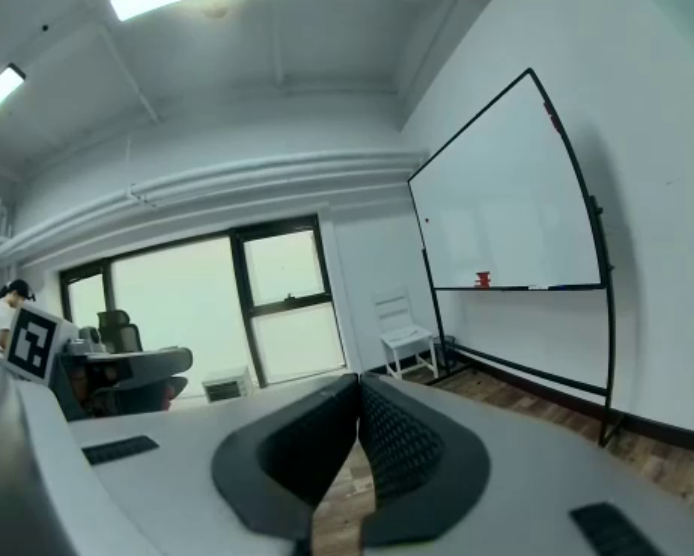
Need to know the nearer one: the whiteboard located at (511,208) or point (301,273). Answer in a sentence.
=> The whiteboard located at (511,208) is in front.
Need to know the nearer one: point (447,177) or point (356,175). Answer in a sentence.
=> Point (447,177) is in front.
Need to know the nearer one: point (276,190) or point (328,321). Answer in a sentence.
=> Point (276,190) is in front.
